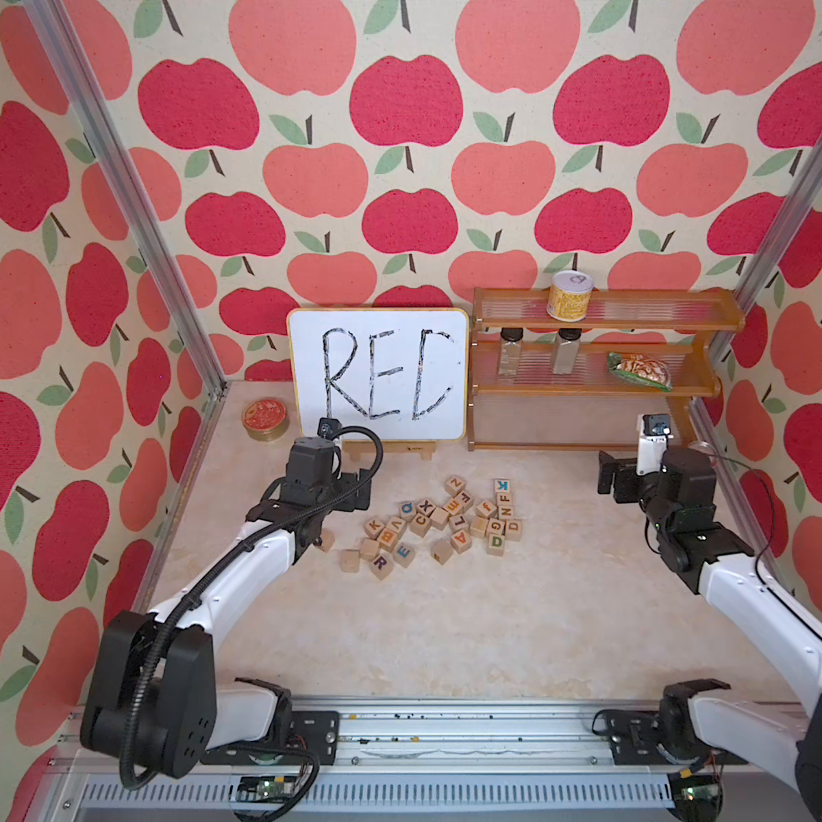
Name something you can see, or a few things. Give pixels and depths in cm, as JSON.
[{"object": "yellow white-lidded can", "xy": [566, 305], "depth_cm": 90.3}, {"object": "green snack packet", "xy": [653, 372], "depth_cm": 96.2}, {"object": "wooden two-tier shelf", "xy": [633, 374], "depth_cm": 97.2}]
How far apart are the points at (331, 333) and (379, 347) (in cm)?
9.6
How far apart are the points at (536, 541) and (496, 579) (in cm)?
11.4
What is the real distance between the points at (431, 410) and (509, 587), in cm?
37.3
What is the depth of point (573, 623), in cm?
87.0
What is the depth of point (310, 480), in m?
0.67
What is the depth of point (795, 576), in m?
0.93
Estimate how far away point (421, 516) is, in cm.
96.6
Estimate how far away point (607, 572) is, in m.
0.94
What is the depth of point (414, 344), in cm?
97.0
